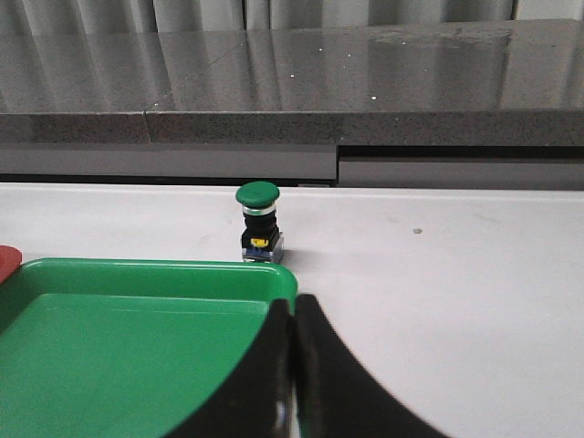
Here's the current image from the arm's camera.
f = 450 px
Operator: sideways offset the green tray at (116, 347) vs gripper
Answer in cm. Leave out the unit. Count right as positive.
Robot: -13.4
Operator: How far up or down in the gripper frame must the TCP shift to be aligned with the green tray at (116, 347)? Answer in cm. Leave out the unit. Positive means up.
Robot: -14.6
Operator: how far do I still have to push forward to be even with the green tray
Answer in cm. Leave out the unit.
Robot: 18.3
